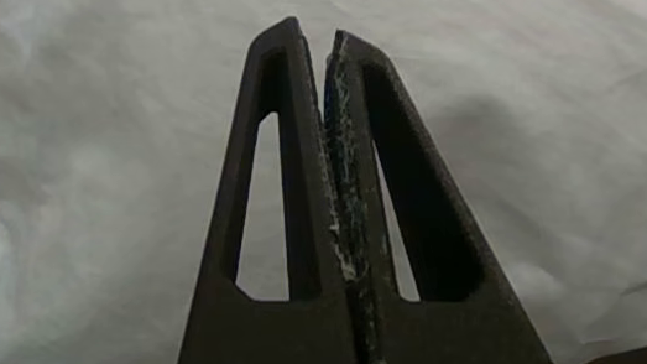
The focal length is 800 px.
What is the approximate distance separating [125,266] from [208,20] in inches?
3.59

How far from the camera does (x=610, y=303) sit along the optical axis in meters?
0.295

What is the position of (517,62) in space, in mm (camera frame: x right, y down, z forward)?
(61, -38, 251)

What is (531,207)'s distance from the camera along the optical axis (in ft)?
0.893

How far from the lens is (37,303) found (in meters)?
0.285

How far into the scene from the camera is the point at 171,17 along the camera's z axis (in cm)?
23.8

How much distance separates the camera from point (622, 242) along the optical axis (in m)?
0.279

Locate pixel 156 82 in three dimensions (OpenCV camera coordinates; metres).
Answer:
(-0.053, -0.031, 0.244)

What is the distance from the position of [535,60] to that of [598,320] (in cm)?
10.7

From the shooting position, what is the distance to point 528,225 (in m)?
0.276

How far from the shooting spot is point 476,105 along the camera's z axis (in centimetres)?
25.2

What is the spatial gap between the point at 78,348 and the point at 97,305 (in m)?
0.023

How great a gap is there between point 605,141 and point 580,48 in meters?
0.032

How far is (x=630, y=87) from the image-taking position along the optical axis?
10.27 inches

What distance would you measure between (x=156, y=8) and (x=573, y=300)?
177mm

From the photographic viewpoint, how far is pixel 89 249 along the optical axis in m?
0.272

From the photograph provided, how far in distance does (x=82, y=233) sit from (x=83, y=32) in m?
0.071

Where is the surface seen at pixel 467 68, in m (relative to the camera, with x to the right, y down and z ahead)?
(0.045, -0.036, 0.248)
